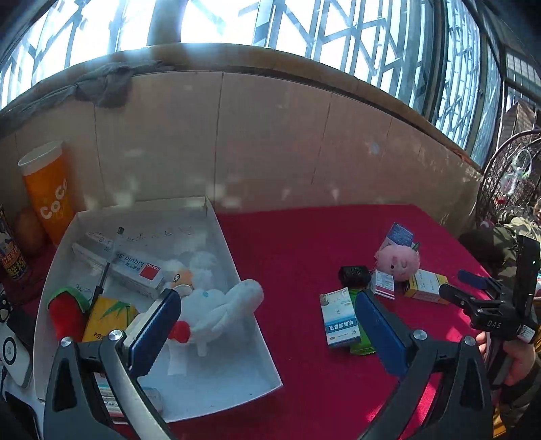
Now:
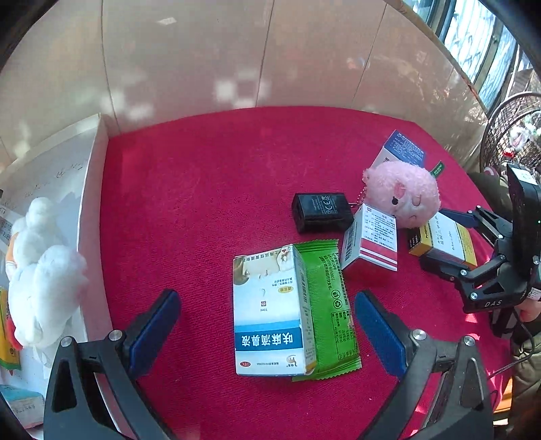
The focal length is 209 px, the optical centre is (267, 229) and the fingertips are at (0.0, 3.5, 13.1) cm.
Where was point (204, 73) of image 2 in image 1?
[278, 181]
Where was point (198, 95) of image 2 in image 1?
[271, 195]
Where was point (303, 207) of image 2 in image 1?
[346, 272]
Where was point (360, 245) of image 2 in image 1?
[375, 288]
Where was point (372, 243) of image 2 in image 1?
[381, 287]
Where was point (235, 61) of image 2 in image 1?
[297, 175]
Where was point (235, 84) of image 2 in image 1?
[296, 189]
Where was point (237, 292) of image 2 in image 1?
[324, 308]
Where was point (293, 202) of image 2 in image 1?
[340, 270]
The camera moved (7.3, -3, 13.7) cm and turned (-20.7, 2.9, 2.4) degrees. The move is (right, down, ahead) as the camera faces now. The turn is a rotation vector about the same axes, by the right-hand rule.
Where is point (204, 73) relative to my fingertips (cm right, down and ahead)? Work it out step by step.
In image 1: (278, 181)
Lens distortion: too large to triangulate
Depth by eye ~ 19.1 cm
Right of the camera ~ -7.7 cm
Down from the camera ~ -18.9 cm
From the fingertips = (right, down, depth) - fingertips = (-7.7, -18.9, 19.1) - (0.0, 3.5, 13.1) = (-7.7, -22.4, 6.0) cm
Between the fingers? no
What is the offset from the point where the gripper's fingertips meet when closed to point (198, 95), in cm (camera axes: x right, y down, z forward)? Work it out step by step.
In image 1: (271, 195)
Lens distortion: too large to triangulate
Depth by eye ~ 21.3 cm
Right of the camera ~ -8.7 cm
Down from the camera ~ -17.0 cm
From the fingertips = (right, down, depth) - fingertips = (-8.7, -17.0, 21.3) - (0.0, 3.5, 13.1) = (-8.7, -20.5, 8.2) cm
Between the fingers? no
